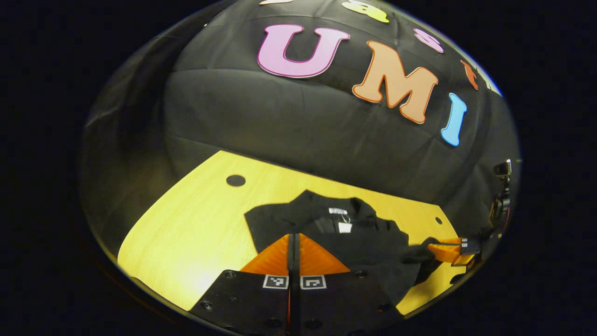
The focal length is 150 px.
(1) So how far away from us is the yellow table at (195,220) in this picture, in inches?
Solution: 8.7
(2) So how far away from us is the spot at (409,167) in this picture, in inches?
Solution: 21.2
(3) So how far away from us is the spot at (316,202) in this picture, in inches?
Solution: 14.6
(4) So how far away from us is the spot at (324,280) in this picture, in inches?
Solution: 2.4
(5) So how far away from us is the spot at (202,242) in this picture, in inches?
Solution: 7.4
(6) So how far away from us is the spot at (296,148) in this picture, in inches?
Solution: 21.1
